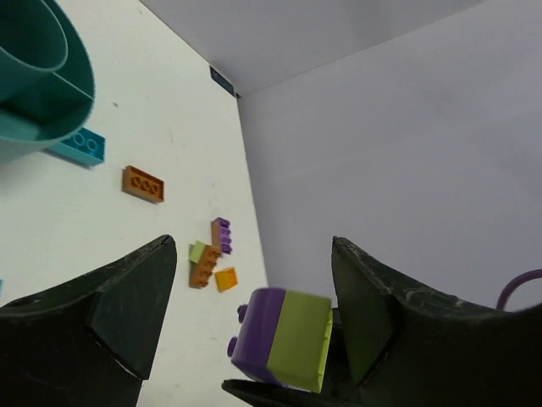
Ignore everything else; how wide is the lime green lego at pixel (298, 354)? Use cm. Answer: 2.0 centimetres
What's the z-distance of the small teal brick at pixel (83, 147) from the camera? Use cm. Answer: 36.1 centimetres
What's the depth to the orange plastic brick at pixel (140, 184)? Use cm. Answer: 43.6 centimetres
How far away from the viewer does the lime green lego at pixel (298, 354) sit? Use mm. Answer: 123 millimetres
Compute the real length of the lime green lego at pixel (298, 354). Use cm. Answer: 3.4 centimetres
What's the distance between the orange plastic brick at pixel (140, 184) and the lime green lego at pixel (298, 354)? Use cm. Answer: 36.9 centimetres
